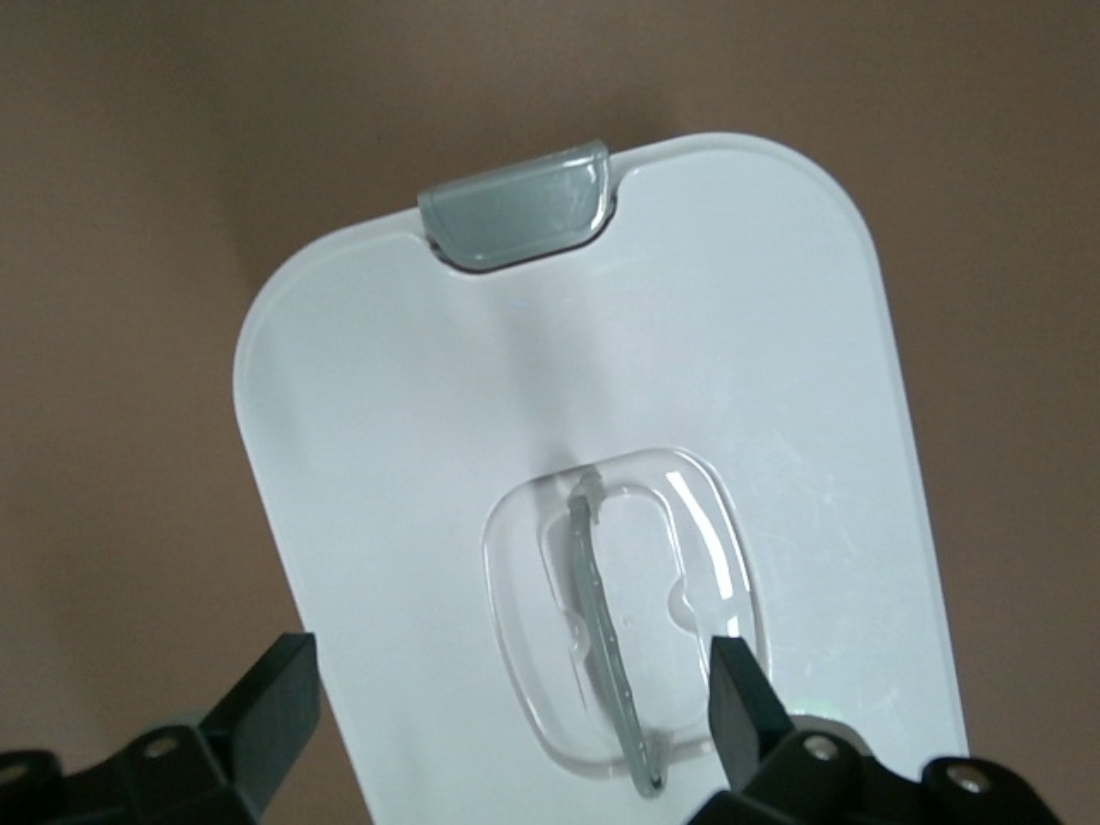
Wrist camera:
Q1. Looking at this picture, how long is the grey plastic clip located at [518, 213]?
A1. about 6 cm

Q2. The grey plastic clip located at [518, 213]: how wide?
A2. about 3 cm

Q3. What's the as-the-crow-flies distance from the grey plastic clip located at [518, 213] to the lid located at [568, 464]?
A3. about 9 cm

